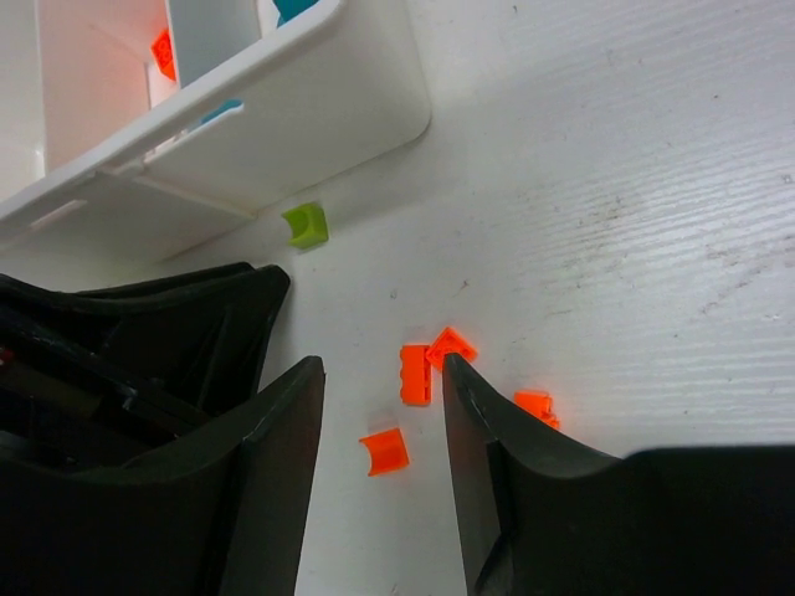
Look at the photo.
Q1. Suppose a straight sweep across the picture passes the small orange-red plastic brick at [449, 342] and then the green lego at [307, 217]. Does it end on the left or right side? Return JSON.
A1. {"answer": "left"}

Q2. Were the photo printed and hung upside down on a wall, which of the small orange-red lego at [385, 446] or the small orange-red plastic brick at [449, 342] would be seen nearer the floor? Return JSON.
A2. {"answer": "the small orange-red plastic brick"}

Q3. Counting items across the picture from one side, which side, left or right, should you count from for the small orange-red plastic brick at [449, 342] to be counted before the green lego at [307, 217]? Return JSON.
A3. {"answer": "right"}

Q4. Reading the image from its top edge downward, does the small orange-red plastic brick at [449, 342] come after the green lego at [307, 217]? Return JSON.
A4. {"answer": "yes"}

